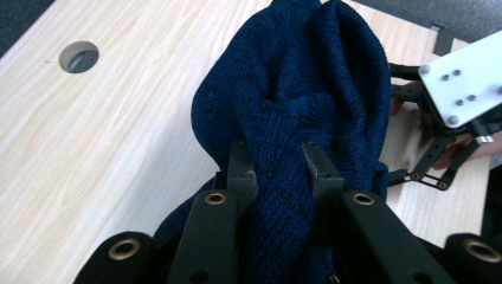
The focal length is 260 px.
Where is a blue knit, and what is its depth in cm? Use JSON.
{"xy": [295, 88], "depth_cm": 13.5}
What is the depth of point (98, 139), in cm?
29.5
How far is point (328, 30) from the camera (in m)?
0.13
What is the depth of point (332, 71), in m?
0.13
